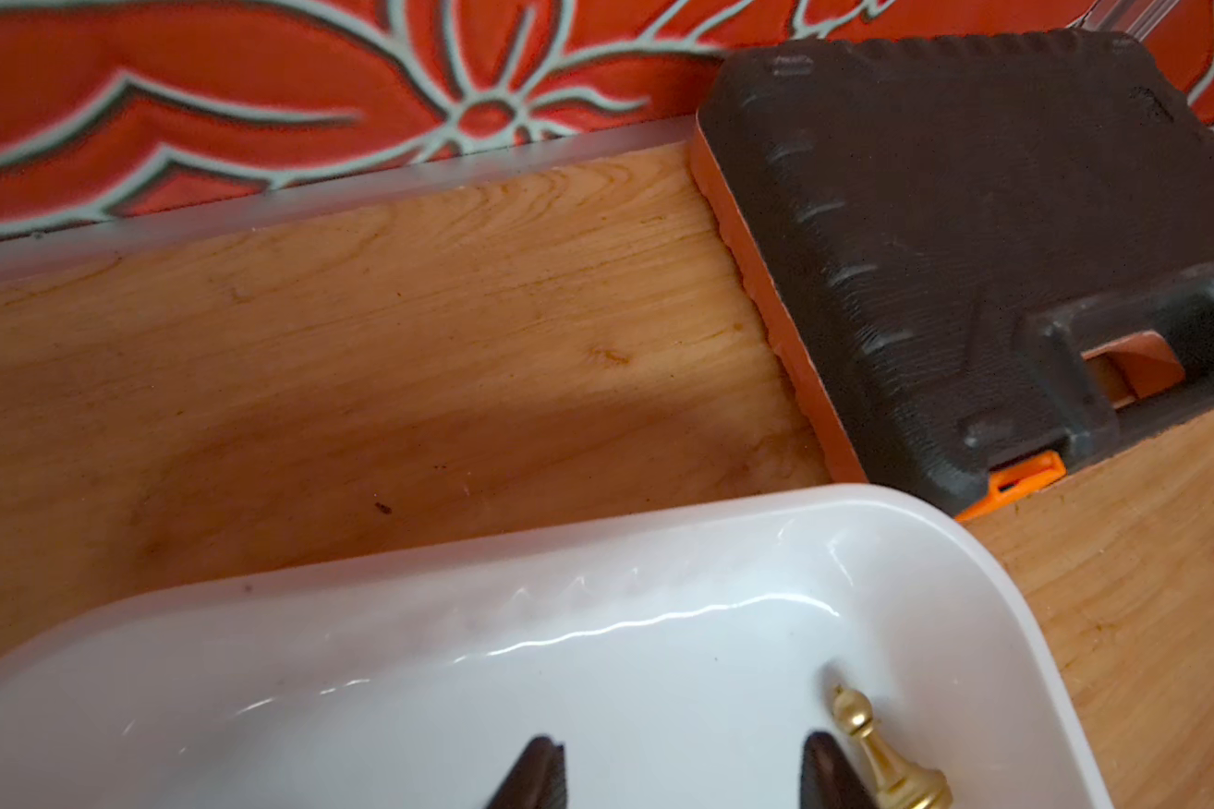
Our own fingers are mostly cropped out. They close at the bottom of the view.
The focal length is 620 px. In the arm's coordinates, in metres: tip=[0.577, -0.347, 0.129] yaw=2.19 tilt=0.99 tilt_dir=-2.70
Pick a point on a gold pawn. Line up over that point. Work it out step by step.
Gold pawn: at (912, 790)
Going straight down, the gripper lands at: (593, 770)
Error right in the image ≈ 0.091 m
Error up in the image ≈ -0.005 m
Image right, in the arm's axes = (cos(yaw), sin(yaw)) = (cos(2.19), sin(2.19)) = (-0.580, 0.814)
Image up, in the arm's axes = (-sin(yaw), cos(yaw)) = (-0.814, -0.580)
Move = error right × image right + error up × image up = 0.091 × (-0.580, 0.814) + (-0.005) × (-0.814, -0.580) = (-0.049, 0.077) m
Goal = tip + move = (0.577, -0.347) + (-0.049, 0.077) = (0.528, -0.270) m
Distance to move = √((-0.049)² + 0.077²) = 0.091 m
Lined up before the move (within 0.02 m)? 0.091 ≥ 0.02, so no
